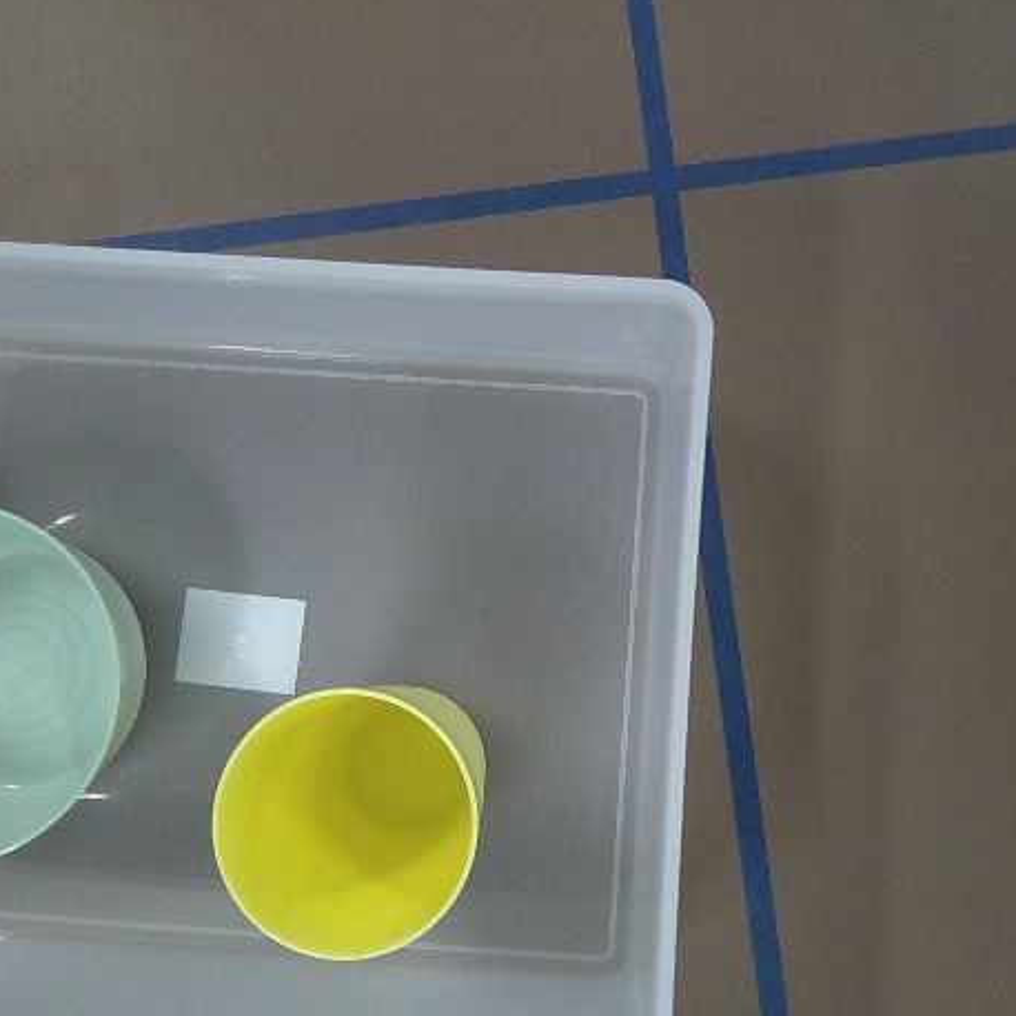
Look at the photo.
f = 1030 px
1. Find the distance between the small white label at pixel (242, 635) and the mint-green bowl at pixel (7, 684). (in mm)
About 89 mm.
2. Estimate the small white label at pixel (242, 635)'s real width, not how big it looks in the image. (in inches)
Around 1.8 in across.
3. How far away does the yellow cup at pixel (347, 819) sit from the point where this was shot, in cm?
Estimated at 36.5 cm.
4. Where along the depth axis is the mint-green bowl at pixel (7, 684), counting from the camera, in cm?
Around 38.4 cm.
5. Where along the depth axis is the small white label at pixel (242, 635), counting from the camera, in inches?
Maybe 15.2 in.
